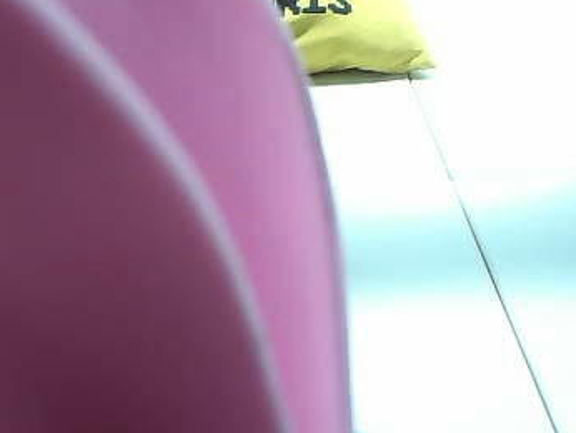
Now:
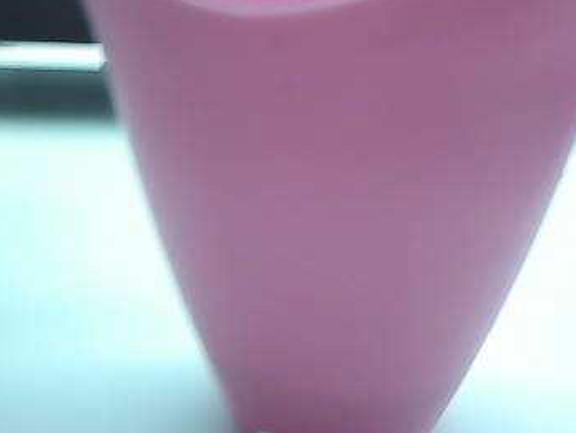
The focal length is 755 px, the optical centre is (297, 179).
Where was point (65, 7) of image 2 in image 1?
out of view
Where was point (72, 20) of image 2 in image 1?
out of view
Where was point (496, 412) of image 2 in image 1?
out of view
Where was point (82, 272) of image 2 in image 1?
out of view
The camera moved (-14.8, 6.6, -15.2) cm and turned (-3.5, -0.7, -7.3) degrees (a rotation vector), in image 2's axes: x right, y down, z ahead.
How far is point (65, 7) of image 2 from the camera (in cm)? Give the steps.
Match in image 1: out of view, so can't triangulate
Depth by eye ≈ 58.3 cm
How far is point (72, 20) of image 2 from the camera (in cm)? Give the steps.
Match in image 1: out of view, so can't triangulate
Depth by eye ≈ 58.9 cm
